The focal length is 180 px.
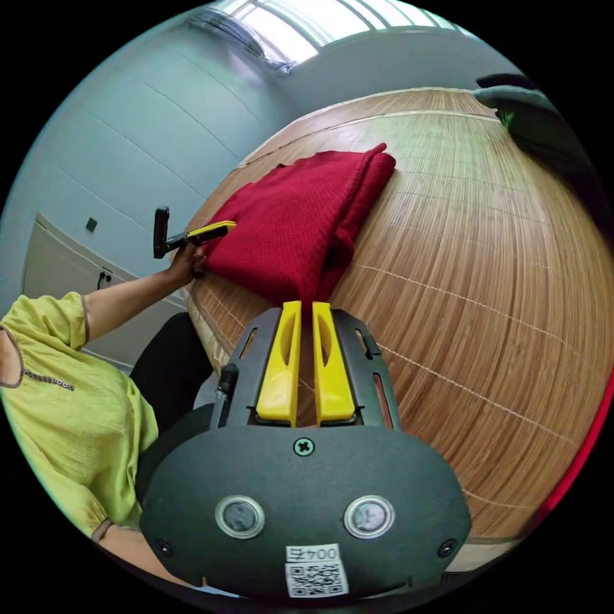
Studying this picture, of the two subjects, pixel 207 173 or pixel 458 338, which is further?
pixel 207 173

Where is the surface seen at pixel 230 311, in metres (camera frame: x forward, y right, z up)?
(0.328, -0.149, 0.001)

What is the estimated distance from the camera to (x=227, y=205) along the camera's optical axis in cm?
58.7

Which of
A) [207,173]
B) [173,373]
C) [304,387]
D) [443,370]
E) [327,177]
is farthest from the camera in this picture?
[207,173]

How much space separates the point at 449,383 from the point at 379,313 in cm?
9.8

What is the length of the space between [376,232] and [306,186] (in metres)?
0.190

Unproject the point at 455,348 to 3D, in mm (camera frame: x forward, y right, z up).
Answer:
(126, 134, -33)

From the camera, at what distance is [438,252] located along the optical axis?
166mm

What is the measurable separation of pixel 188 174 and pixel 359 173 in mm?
2092

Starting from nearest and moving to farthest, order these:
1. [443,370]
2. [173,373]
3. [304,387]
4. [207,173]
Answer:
1. [443,370]
2. [304,387]
3. [173,373]
4. [207,173]

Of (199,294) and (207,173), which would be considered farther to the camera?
(207,173)

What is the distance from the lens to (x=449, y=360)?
12.6 centimetres

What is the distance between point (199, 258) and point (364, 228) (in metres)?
0.431

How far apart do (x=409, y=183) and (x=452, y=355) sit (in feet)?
0.891

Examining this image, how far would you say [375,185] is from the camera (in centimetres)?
22.6

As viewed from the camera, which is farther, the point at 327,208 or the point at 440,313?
the point at 327,208

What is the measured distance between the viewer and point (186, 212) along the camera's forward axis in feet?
4.873

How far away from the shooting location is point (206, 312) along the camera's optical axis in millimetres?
389

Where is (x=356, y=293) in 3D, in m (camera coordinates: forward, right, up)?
(0.203, 0.058, 0.023)

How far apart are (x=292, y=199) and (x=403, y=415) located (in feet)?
1.199

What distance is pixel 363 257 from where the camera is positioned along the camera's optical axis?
0.710ft

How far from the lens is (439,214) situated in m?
0.178

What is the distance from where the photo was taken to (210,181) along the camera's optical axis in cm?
148.2
